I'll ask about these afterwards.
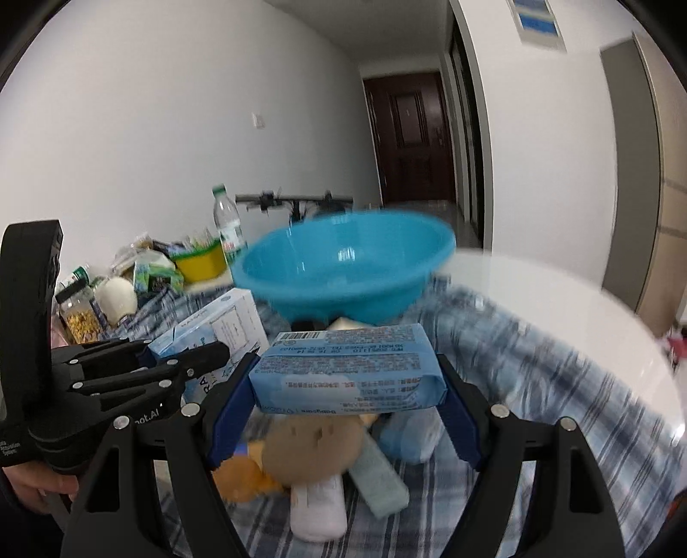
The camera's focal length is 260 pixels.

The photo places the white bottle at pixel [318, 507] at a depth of 129 millimeters.
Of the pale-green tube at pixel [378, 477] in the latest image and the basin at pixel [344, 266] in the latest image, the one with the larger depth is the basin.
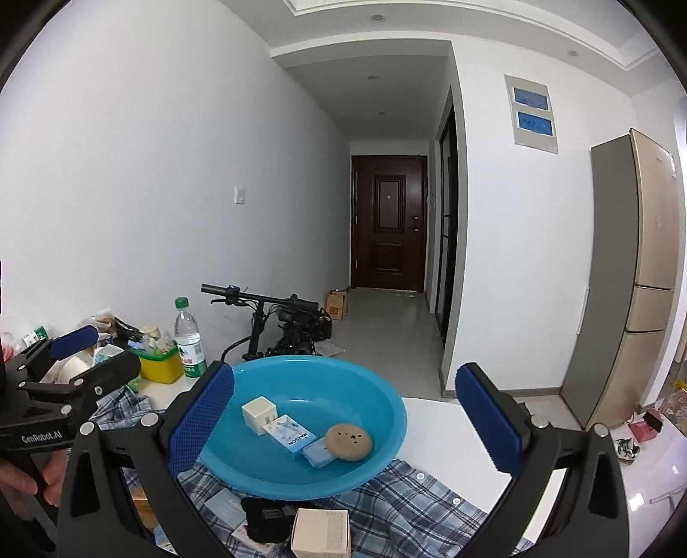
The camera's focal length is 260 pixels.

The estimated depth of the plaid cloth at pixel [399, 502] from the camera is 283 millimeters.
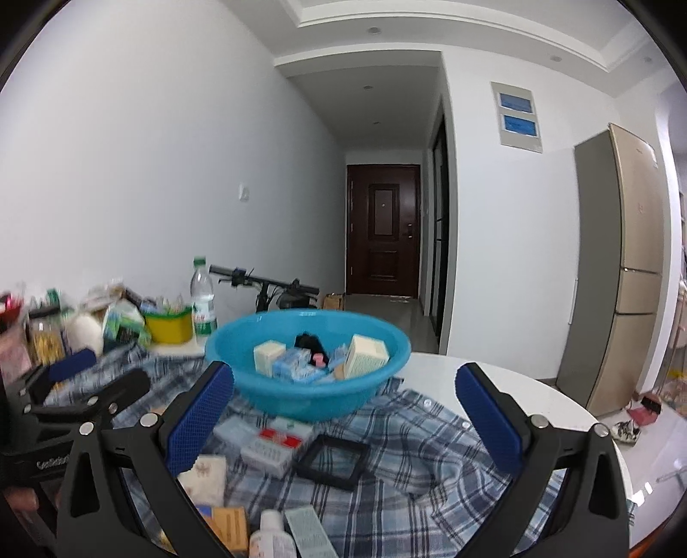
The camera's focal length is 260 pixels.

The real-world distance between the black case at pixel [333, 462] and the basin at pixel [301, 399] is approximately 89 millimeters.
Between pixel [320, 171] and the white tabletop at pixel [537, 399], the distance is 3007 millimeters.
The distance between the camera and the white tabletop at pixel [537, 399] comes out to 360 millimeters.
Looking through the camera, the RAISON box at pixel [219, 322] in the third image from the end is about 172 millimeters away.
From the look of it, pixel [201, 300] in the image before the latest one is 1151 millimeters from the camera.
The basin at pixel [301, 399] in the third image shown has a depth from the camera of 308 millimeters.
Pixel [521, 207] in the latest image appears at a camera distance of 1323 millimeters.
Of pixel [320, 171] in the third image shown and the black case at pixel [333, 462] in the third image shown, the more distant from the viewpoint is pixel [320, 171] in the third image shown.
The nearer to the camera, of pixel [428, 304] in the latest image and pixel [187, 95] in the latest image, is pixel [187, 95] in the latest image.
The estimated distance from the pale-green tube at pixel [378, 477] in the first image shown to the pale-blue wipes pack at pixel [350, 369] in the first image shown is 119 millimeters.
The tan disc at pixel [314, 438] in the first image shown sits 175 millimeters from the camera.
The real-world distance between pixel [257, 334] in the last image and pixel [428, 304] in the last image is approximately 3148 millimeters.
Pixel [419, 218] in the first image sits 458 millimeters from the camera.
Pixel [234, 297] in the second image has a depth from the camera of 936 millimeters.
